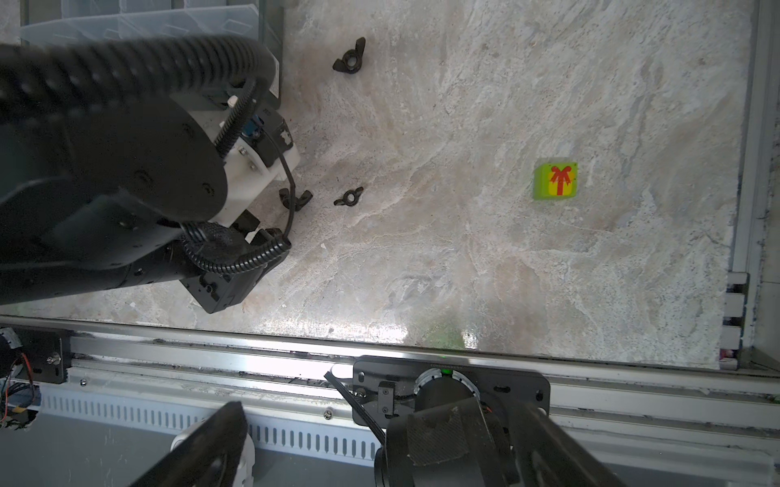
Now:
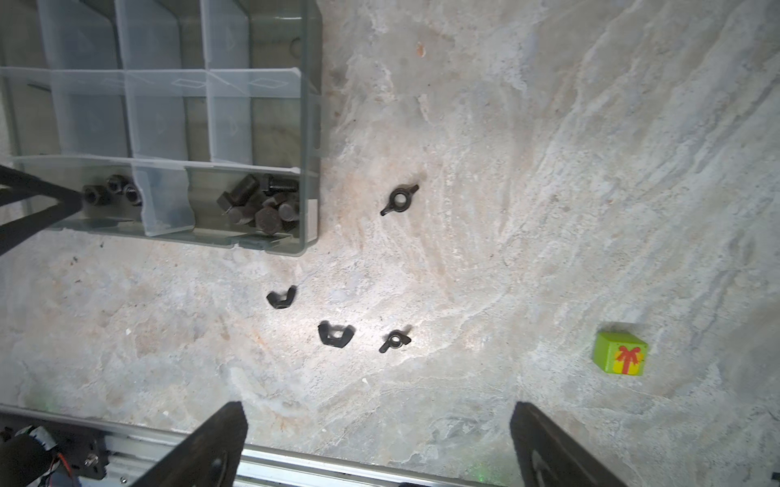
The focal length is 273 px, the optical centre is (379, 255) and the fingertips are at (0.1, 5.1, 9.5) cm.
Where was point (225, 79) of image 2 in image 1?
out of view
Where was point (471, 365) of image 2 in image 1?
[422, 218]
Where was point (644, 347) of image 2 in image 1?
[574, 167]
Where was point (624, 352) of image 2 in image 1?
[556, 173]
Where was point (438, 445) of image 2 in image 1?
[395, 310]
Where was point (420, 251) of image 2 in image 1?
[371, 109]
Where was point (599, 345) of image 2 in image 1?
[537, 180]
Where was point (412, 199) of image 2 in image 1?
[362, 61]
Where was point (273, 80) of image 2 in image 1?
out of view
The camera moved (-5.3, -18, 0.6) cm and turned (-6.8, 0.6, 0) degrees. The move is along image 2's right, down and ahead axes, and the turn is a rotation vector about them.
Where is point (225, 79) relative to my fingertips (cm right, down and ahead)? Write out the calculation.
In image 1: out of view, so can't triangulate
Depth ≈ 22.9 cm
Right of the camera ≈ -12.9 cm
Down from the camera ≈ -13.9 cm
From the fingertips = (right, down, depth) - fingertips = (-12.9, -13.9, 22.9) - (0.1, 5.1, 9.5) = (-13.0, -19.0, 13.4) cm
Is that point where the fingertips would close? no
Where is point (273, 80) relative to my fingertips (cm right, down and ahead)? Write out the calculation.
In image 1: out of view, so can't triangulate
Depth ≈ 23.1 cm
Right of the camera ≈ -9.0 cm
Down from the camera ≈ -13.9 cm
From the fingertips = (right, down, depth) - fingertips = (-9.0, -13.9, 23.1) - (0.1, 5.1, 9.5) = (-9.1, -19.0, 13.6) cm
Is that point where the fingertips would close? no
